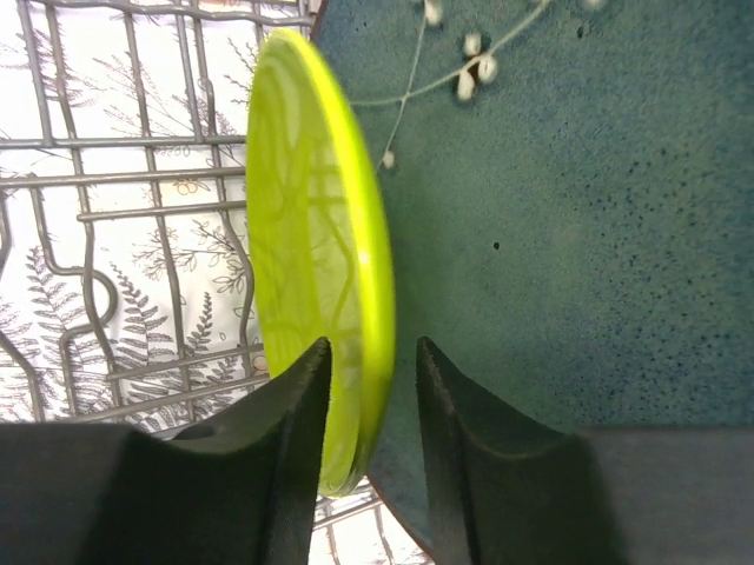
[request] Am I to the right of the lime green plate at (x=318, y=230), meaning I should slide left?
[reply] yes
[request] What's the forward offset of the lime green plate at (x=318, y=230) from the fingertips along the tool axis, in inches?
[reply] 2.0 in
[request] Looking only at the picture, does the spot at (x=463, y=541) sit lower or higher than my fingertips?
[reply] lower
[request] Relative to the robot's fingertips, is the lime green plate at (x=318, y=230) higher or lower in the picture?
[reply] higher
